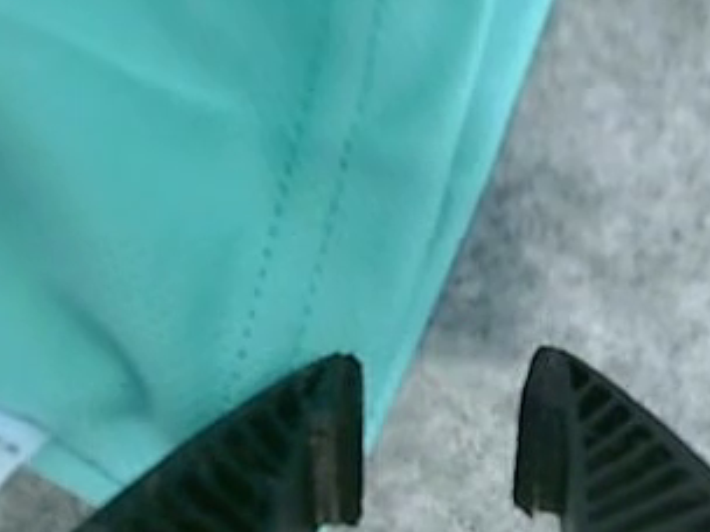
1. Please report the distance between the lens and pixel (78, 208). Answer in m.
0.126 m
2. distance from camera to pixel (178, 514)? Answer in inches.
4.0 in
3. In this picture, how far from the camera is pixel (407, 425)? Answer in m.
0.137 m
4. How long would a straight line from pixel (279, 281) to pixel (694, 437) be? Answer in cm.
5.8 cm
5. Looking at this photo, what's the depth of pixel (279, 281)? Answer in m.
0.128 m
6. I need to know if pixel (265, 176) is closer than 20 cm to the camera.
yes
